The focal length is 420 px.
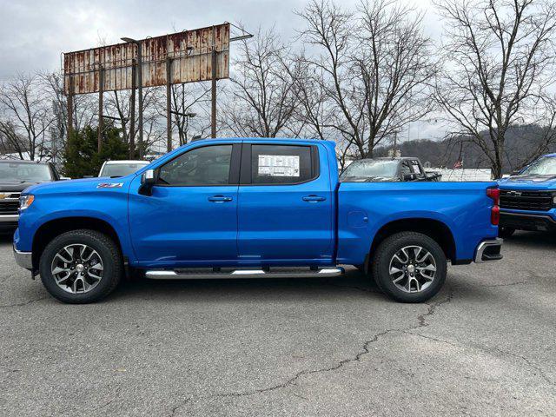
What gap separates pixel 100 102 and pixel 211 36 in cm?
1075

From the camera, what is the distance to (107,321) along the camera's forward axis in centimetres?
420

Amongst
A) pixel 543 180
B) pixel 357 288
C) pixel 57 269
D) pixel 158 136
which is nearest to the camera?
pixel 57 269

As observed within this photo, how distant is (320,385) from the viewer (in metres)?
2.93

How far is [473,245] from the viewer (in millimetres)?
4852

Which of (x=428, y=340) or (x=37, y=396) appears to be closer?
(x=37, y=396)

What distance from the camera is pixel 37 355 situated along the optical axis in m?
3.38

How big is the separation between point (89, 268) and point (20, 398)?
81.6 inches

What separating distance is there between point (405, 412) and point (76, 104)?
47.3 metres

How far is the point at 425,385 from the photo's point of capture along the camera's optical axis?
2947 millimetres

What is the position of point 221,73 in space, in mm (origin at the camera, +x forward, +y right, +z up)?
(22250, -2937, 7080)

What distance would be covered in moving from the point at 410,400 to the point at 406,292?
2.19 m

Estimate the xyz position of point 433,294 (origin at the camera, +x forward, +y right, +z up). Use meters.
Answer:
(4.86, 1.78, -0.98)

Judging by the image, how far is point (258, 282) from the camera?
570cm

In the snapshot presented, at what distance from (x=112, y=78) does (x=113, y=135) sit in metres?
5.71

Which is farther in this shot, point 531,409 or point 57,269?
point 57,269

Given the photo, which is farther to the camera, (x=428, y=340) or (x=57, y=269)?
(x=57, y=269)

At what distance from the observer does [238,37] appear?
73.0ft

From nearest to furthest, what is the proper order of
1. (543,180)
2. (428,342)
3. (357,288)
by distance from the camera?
(428,342)
(357,288)
(543,180)

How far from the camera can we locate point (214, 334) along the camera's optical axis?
385 centimetres

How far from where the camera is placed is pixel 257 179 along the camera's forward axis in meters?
4.82

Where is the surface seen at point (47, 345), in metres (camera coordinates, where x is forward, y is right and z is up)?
(3.59, -1.95, -1.16)

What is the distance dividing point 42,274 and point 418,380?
394 cm
